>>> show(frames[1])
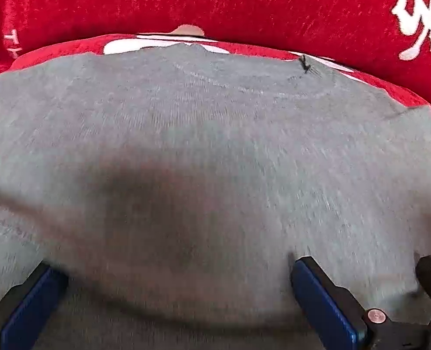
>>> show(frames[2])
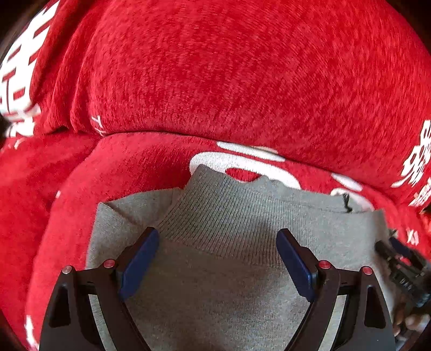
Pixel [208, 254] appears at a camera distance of 0.110 m.
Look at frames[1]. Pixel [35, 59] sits 0.242 m from the camera.
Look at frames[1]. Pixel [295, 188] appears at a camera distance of 0.150 m.
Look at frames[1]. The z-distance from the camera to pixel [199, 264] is 0.114 m.
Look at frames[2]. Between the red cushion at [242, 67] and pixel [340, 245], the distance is 0.192 m.
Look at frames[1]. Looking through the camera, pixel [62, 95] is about 0.172 m away.
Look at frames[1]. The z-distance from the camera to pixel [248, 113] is 0.190 m.
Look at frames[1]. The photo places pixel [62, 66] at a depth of 0.196 m.
